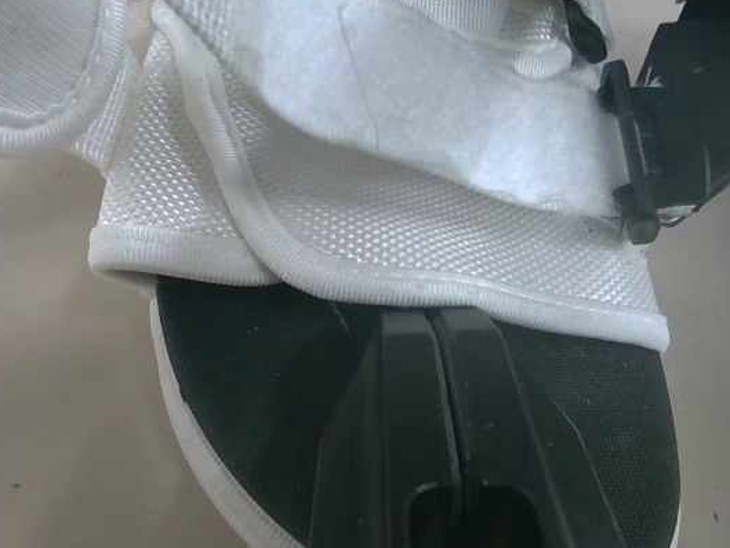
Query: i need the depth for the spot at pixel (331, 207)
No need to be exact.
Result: Roughly 10 centimeters from the viewpoint.
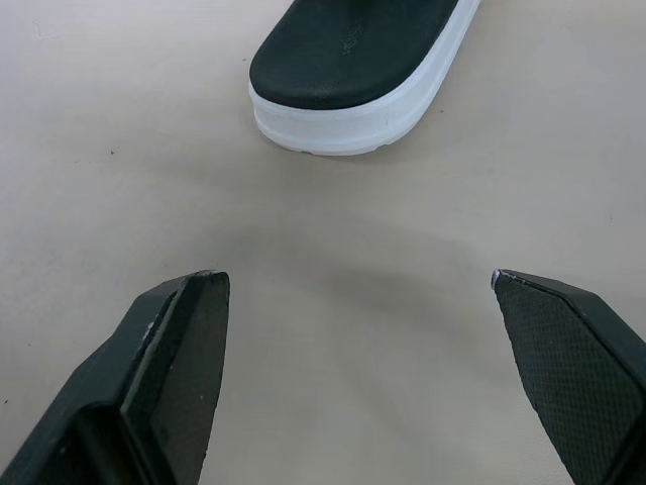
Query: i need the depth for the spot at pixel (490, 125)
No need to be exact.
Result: Roughly 14 centimeters from the viewpoint.
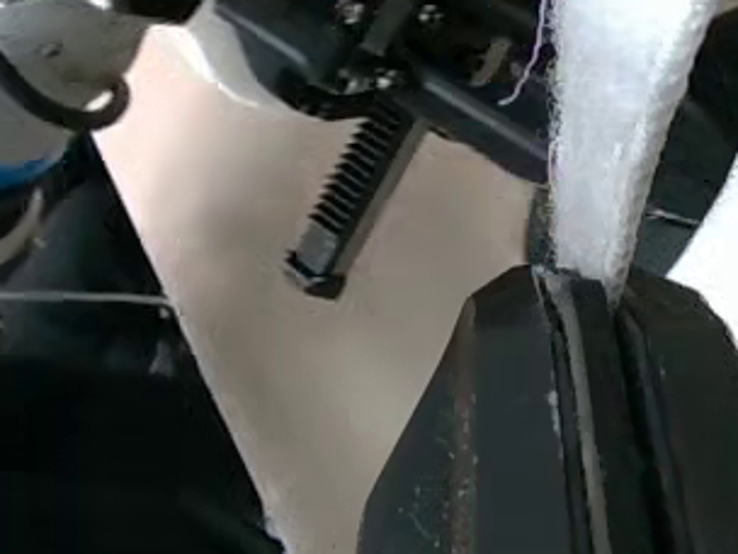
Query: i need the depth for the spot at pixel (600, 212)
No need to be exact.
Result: Roughly 8 centimeters from the viewpoint.
